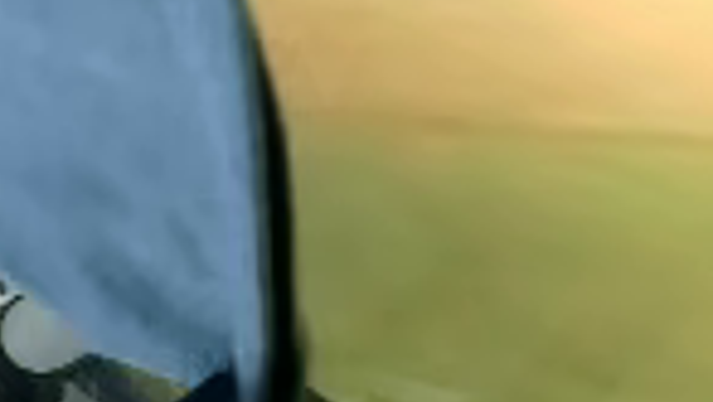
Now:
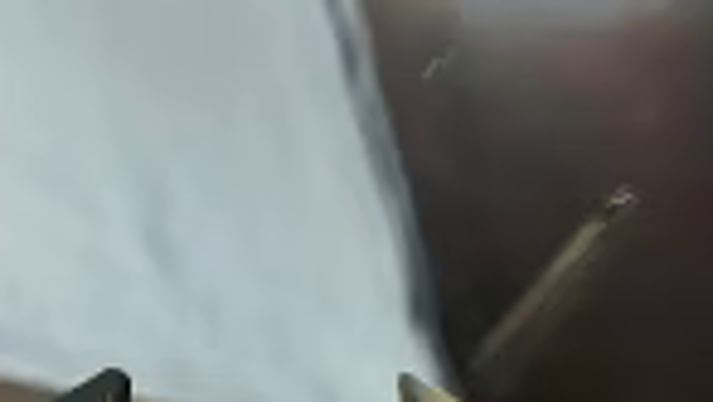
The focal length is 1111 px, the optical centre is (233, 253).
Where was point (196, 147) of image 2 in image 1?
out of view
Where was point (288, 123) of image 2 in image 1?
out of view
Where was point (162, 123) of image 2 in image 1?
out of view
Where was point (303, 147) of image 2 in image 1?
out of view
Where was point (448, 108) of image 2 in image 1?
out of view
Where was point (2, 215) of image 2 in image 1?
out of view
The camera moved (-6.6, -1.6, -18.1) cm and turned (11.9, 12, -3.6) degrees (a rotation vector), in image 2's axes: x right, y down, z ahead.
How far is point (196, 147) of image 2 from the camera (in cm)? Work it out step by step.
Match in image 1: out of view, so can't triangulate
Estimated depth ~ 31.0 cm
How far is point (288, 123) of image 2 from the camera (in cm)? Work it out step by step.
Match in image 1: out of view, so can't triangulate
Estimated depth ~ 28.7 cm
